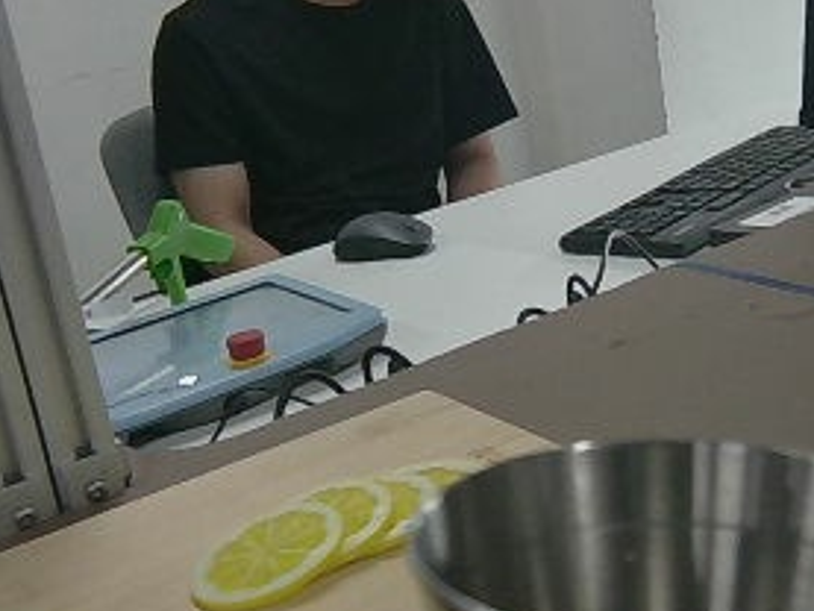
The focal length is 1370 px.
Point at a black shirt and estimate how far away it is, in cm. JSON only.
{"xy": [342, 104], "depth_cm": 184.7}
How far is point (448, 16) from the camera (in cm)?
196.1
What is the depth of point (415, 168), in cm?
191.3
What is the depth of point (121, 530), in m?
0.56
